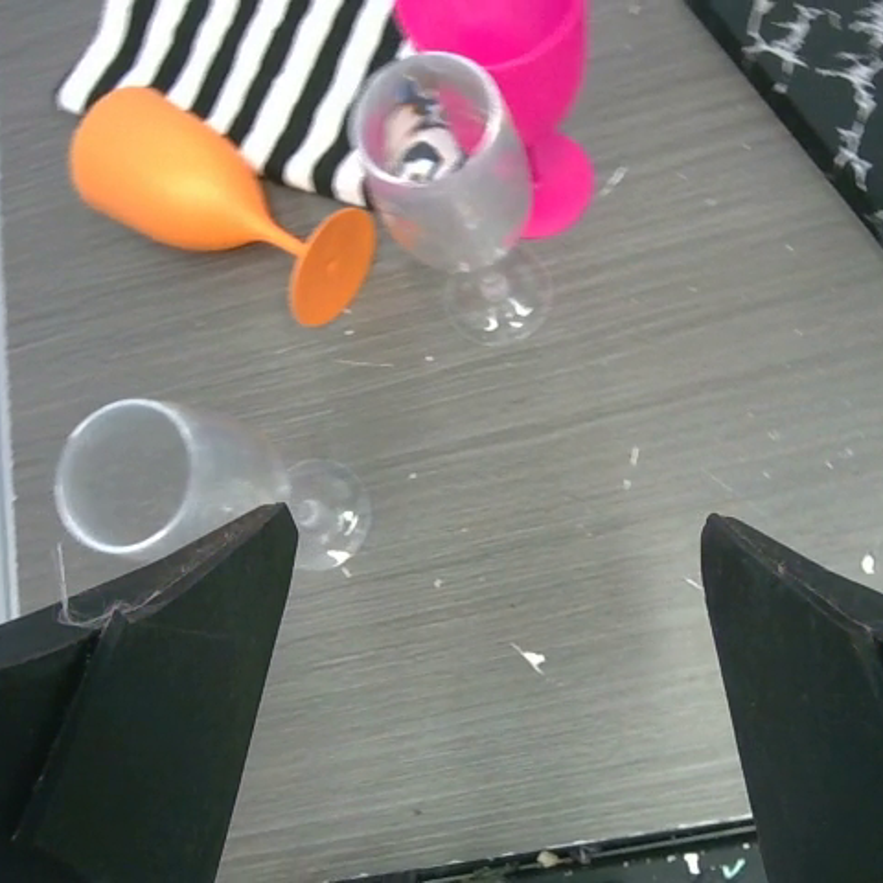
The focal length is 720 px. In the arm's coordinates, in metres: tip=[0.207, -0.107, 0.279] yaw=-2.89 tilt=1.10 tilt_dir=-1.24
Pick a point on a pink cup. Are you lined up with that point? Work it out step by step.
Pink cup: pixel (499, 74)
Where the gripper would land if it went straight down: (568, 575)
Offset right in the picture: about -0.016 m
Offset up in the picture: about 0.193 m
Picture right, in the arm's axes = (cos(yaw), sin(yaw)) = (cos(-2.89), sin(-2.89)) = (-0.969, -0.249)
Picture up, in the arm's axes = (-sin(yaw), cos(yaw)) = (0.249, -0.969)
Move = offset right * picture right + offset up * picture up = -0.016 * (-0.969, -0.249) + 0.193 * (0.249, -0.969) = (0.064, -0.183) m
Goal = tip + move = (0.207, -0.107) + (0.064, -0.183) = (0.271, -0.290) m
Distance to move = sqrt(0.064^2 + (-0.183)^2) = 0.194 m
Lined up (within 0.02 m)? 0.194 >= 0.02, so no
